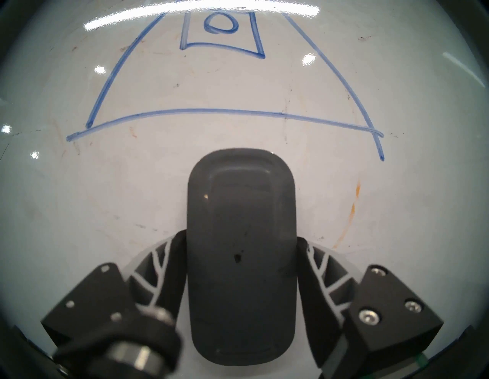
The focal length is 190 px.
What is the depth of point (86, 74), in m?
0.12
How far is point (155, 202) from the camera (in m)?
0.12
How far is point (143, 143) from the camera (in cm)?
11.7
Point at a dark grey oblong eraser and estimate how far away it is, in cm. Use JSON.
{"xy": [241, 231], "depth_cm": 9.4}
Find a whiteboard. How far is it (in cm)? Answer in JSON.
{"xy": [367, 95], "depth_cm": 13.6}
